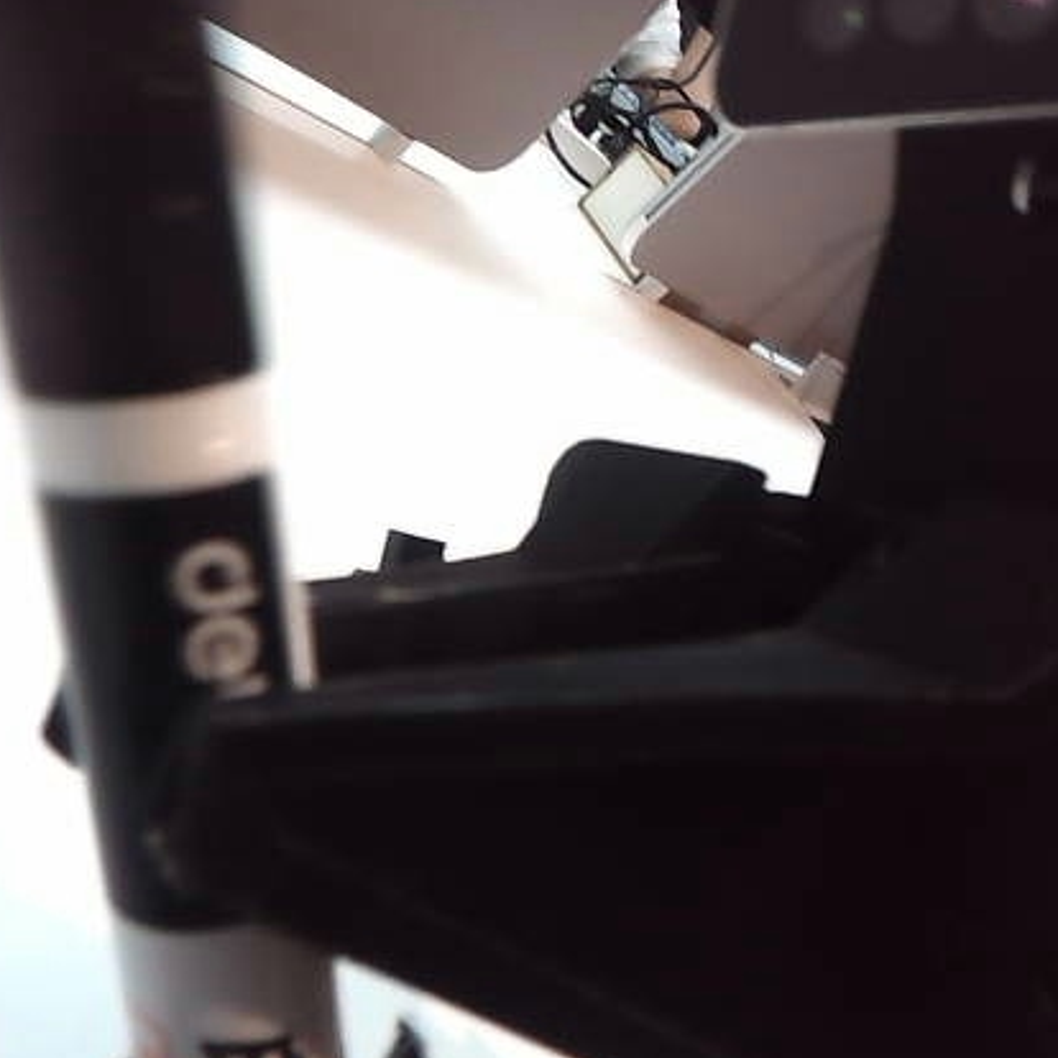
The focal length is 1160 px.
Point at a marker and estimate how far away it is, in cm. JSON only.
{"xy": [85, 90], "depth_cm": 5.3}
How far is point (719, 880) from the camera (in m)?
0.080
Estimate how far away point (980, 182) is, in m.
0.128
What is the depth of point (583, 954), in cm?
7.4
